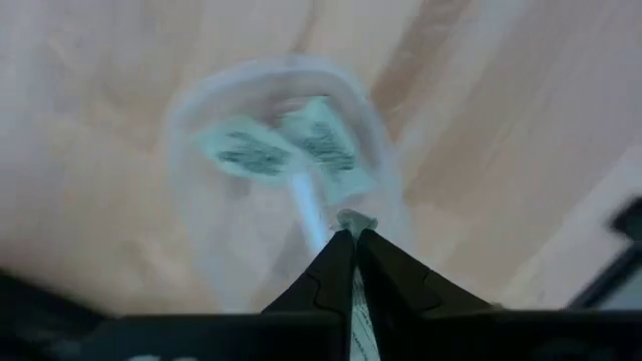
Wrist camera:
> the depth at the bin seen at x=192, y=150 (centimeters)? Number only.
19.1
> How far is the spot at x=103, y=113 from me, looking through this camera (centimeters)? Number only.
18.5
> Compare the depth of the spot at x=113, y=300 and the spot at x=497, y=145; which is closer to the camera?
spot at x=497, y=145
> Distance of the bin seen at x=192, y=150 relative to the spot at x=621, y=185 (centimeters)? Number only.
25.1
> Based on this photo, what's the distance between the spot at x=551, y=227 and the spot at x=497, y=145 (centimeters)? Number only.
6.6
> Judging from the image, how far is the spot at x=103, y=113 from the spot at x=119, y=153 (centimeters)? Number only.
2.4
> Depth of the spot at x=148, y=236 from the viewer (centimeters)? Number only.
21.2
